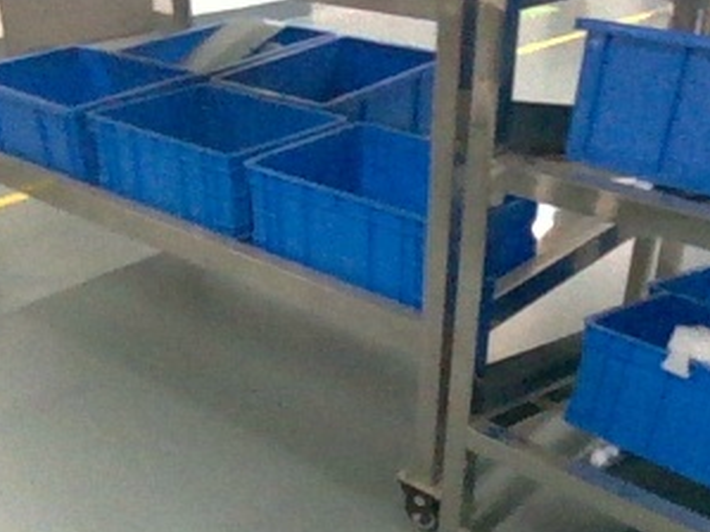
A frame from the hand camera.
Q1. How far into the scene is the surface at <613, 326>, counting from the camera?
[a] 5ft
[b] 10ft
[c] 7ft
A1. a

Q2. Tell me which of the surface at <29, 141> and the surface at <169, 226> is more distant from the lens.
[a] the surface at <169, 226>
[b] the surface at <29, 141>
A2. b

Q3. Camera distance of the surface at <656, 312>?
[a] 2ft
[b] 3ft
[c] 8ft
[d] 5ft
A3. d

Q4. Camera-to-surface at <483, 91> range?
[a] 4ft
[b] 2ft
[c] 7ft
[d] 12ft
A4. a

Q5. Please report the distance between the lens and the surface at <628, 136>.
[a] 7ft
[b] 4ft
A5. b

